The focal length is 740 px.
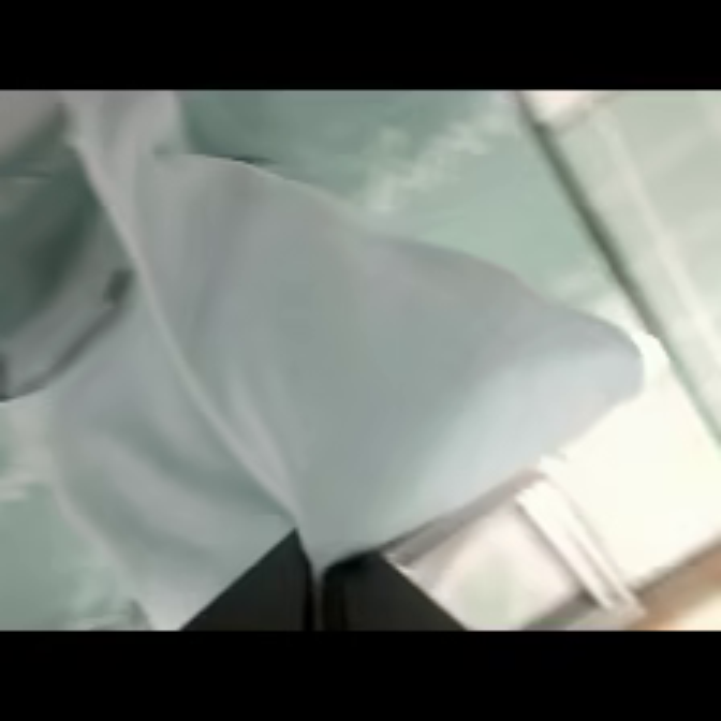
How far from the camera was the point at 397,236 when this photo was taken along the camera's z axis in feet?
1.379

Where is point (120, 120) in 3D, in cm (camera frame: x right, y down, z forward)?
(-9.8, -14.4, 37.7)

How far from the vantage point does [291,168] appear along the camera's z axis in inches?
15.77

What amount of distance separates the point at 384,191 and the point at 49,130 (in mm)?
180

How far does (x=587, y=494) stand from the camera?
0.490 metres

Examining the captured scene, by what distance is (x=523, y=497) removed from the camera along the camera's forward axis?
48.6cm

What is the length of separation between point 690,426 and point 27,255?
1.376ft

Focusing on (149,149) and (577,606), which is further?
(577,606)

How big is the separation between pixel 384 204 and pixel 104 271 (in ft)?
0.524

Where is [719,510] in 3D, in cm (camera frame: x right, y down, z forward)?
(27.7, 7.4, 50.5)

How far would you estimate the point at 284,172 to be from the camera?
0.401m

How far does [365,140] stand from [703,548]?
363mm

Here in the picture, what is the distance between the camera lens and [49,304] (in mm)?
410

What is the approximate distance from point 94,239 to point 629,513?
38.2cm

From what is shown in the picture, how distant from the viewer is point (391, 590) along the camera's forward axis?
149 millimetres

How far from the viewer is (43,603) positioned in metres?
0.471

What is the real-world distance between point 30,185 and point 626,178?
329 mm

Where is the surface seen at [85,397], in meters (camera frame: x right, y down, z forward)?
(-0.123, -0.002, 0.398)

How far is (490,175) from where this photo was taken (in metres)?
0.413
